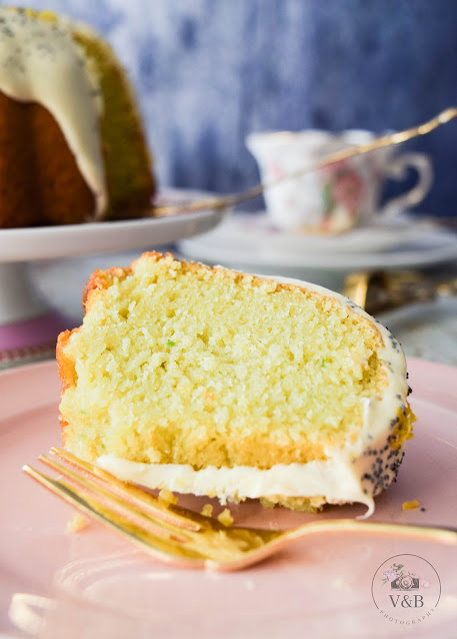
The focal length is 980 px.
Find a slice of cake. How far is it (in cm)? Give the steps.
Position in the image: (234, 387)
Opposite edges: (57, 348), (411, 426)
Size in pixels = √((411 - 57)² + (426 - 348)²) = 362 px
Physical size ≈ 9.9 cm
Depth = focal length · physical size / size in pixels = 980 · 9.9 / 362 = 26.8 cm
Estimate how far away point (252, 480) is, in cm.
25.0
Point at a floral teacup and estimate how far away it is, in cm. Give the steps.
Position in the image: (334, 181)
Opposite edges: (260, 173), (430, 185)
Size in pixels = √((430 - 260)² + (185 - 173)²) = 170 px
Physical size ≈ 9.5 cm
Depth = focal length · physical size / size in pixels = 980 · 9.5 / 170 = 54.8 cm
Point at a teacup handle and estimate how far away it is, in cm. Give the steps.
Position in the image: (401, 174)
Opposite edges: (392, 217), (421, 153)
Size in pixels = √((421 - 392)² + (217 - 153)²) = 70 px
Physical size ≈ 4.1 cm
Depth = focal length · physical size / size in pixels = 980 · 4.1 / 70 = 57.4 cm
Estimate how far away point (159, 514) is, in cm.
24.7
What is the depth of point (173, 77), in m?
0.708
